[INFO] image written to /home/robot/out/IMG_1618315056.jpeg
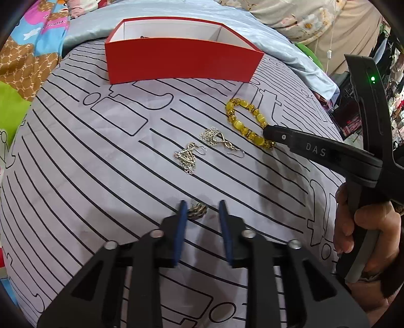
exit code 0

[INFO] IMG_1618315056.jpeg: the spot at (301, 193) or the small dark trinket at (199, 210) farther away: the spot at (301, 193)
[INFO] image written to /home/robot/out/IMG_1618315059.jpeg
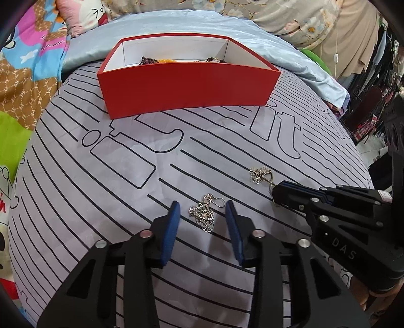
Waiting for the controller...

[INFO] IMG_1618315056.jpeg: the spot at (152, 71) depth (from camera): 17.6 cm
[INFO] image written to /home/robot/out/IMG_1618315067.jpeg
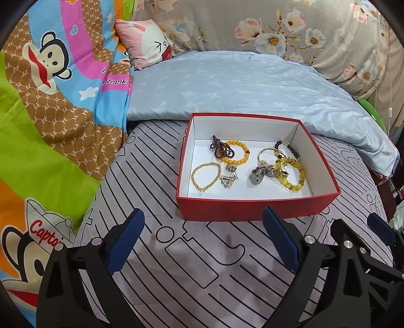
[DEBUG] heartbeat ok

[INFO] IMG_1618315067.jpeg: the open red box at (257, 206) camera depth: 16.7 cm
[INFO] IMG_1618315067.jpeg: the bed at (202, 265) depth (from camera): 16.9 cm
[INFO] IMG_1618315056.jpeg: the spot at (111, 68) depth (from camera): 14.7 cm
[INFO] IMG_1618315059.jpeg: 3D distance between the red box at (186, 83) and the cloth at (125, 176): 11.8 cm
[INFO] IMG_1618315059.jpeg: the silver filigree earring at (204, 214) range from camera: 12.8 cm
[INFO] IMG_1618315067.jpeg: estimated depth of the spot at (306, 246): 6.0 cm
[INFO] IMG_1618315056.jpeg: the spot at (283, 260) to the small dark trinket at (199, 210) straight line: 8.0 cm
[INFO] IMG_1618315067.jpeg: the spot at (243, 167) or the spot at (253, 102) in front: the spot at (243, 167)
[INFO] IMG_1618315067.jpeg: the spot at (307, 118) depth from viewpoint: 32.6 cm
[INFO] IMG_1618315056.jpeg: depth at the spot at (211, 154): 15.9 cm
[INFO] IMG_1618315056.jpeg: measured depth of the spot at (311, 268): 4.6 cm
